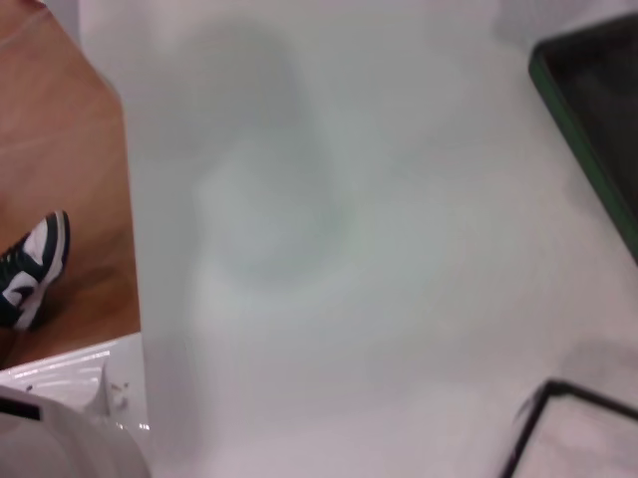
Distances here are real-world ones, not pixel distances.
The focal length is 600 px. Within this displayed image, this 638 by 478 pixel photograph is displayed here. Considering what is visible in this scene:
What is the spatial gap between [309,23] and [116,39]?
120 mm

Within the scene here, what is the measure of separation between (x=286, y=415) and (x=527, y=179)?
175 mm

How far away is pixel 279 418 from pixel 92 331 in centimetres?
100.5

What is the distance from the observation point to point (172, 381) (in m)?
0.313

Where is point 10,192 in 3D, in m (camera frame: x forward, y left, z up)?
(1.343, 0.694, 0.106)

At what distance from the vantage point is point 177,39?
1.200 ft

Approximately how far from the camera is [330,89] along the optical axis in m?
0.343

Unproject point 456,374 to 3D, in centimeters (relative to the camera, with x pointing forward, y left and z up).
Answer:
(29.8, -6.4, -6.6)

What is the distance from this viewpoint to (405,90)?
0.338 meters

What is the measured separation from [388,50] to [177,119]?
127 millimetres

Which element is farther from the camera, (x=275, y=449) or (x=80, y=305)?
(x=80, y=305)

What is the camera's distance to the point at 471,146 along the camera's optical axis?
0.323 metres

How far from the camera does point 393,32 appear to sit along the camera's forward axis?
352 millimetres

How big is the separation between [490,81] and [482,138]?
3.6 cm

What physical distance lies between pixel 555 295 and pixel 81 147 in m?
1.275

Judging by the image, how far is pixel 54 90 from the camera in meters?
1.434

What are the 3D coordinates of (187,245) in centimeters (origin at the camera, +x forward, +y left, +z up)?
(32.9, 7.5, -0.3)

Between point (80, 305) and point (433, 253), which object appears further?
point (80, 305)

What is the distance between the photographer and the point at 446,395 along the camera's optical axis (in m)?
0.295

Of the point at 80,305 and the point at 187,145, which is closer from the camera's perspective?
the point at 187,145

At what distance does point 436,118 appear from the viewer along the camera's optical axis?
33.0 cm
